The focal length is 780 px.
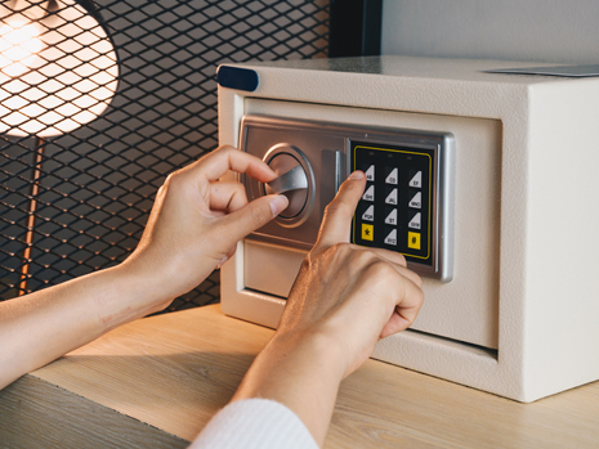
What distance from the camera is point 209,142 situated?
42.5 inches

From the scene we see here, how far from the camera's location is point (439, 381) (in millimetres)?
678

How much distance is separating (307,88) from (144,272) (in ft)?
0.75

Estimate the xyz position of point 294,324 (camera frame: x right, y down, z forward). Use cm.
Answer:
(0, 7, 58)

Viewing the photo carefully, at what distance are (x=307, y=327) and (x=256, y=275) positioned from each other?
0.26 meters

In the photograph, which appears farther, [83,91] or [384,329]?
[83,91]

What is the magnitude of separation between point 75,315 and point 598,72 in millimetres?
496

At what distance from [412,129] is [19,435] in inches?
16.8

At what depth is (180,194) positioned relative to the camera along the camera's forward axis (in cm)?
70

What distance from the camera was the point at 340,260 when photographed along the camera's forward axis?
60cm

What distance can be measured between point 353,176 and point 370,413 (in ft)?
0.65

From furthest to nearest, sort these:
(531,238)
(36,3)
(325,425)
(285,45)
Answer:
1. (285,45)
2. (36,3)
3. (531,238)
4. (325,425)

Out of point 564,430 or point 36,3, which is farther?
point 36,3

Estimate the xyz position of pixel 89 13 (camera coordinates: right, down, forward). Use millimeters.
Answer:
(-232, -233, 847)

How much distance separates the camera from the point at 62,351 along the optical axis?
2.28 feet

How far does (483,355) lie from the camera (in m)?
0.65

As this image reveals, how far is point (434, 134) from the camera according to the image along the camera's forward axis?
0.64 m

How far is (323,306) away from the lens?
57cm

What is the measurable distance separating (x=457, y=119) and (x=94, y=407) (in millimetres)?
371

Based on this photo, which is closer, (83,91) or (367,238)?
(367,238)

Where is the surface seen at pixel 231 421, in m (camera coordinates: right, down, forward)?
(-0.04, 0.12, 0.48)

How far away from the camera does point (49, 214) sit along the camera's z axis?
1.37 meters

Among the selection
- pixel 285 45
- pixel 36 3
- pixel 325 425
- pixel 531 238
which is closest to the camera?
pixel 325 425
